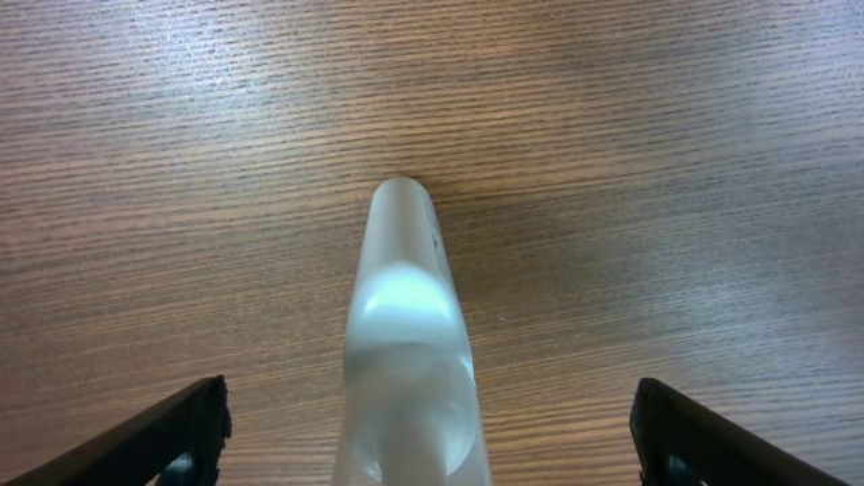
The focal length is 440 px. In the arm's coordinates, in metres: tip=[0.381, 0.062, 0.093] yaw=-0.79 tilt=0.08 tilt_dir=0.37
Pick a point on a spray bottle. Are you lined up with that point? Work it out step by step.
Spray bottle: at (392, 332)
Spot straight below the gripper: (424, 229)
Error right in the image ≈ -0.009 m
Error up in the image ≈ 0.013 m, after correcting for the viewing angle (in raw pixels, the point is below the landing spot)
Image right, in the arm's axes = (cos(yaw), sin(yaw)) = (cos(-0.79), sin(-0.79)) = (0.704, -0.710)
Image up, in the arm's axes = (-sin(yaw), cos(yaw)) = (0.710, 0.704)
Move = error right × image right + error up × image up = -0.009 × (0.704, -0.710) + 0.013 × (0.710, 0.704) = (0.003, 0.016) m
Target = tip + move = (0.381, 0.062) + (0.003, 0.016) = (0.384, 0.078) m
Distance to move = √(0.003² + 0.016²) = 0.016 m
Lined up (within 0.02 m)? 0.016 < 0.02, so yes
